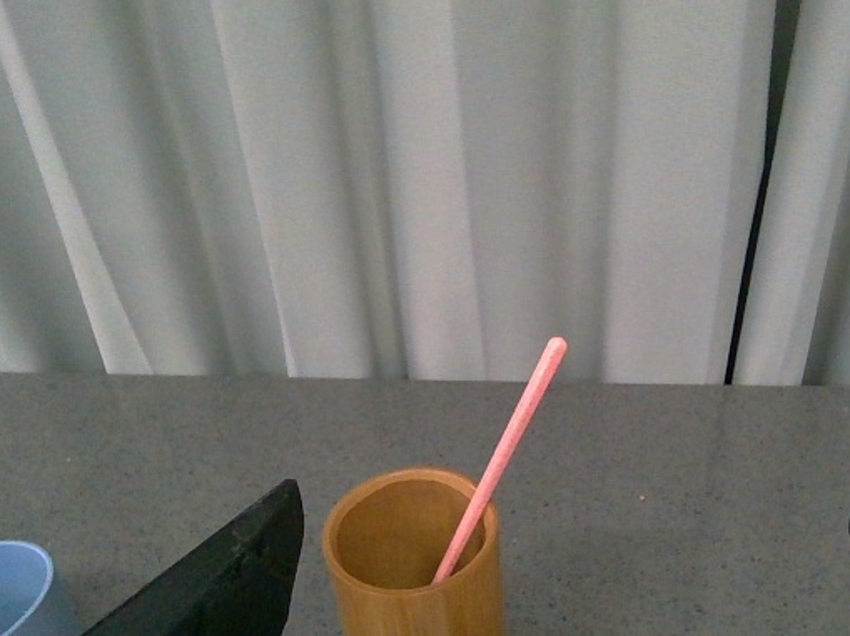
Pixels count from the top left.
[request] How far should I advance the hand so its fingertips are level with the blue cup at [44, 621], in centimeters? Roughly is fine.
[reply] 13
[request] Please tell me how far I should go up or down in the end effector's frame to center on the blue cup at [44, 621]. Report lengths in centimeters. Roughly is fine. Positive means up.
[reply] -20
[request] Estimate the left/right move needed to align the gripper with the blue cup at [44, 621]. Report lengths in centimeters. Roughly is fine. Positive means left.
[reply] 23
